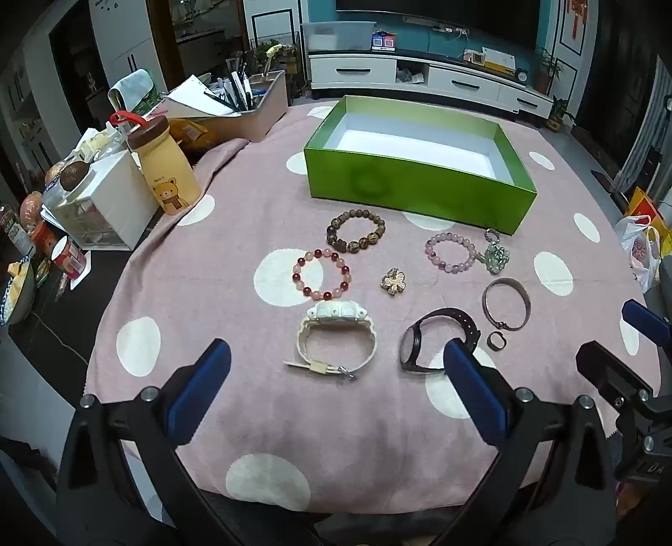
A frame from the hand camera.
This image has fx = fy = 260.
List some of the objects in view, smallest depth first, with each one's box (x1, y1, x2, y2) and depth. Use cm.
white wristwatch: [284, 300, 377, 378], 19.1 cm
black smart band: [399, 307, 480, 373], 20.2 cm
red bead bracelet: [292, 249, 352, 301], 24.0 cm
pink bead bracelet: [425, 232, 477, 274], 26.1 cm
brown bead bracelet: [326, 209, 386, 254], 26.8 cm
yellow bear bottle: [128, 116, 200, 215], 27.7 cm
green box: [304, 96, 536, 234], 37.4 cm

